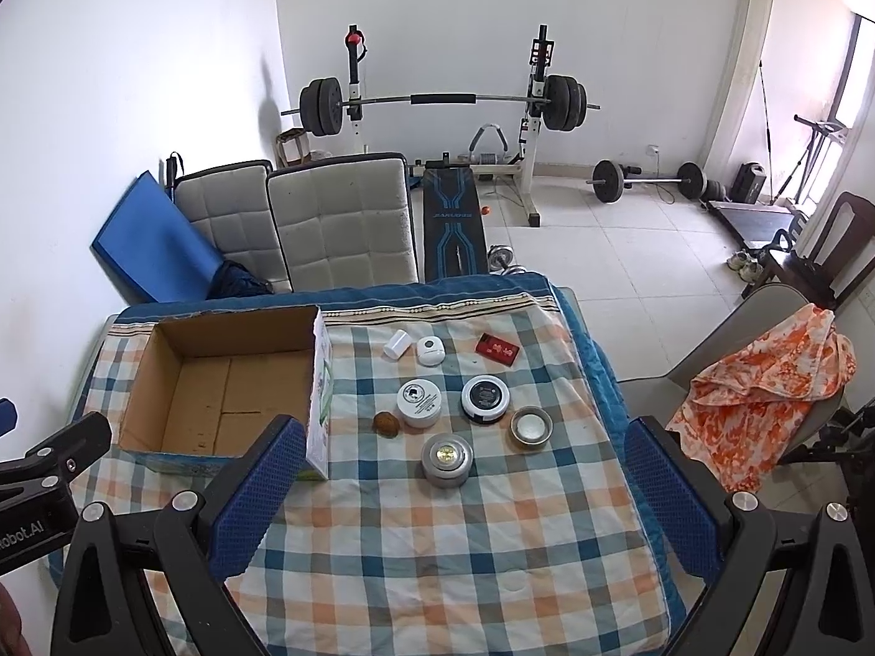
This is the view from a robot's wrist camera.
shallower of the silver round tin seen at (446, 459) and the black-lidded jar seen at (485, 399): The silver round tin
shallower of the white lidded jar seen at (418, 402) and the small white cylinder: The white lidded jar
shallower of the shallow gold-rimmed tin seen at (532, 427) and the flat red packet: The shallow gold-rimmed tin
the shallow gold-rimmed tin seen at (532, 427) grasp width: 66 mm
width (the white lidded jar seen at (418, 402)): 69 mm
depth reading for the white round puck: 636 mm
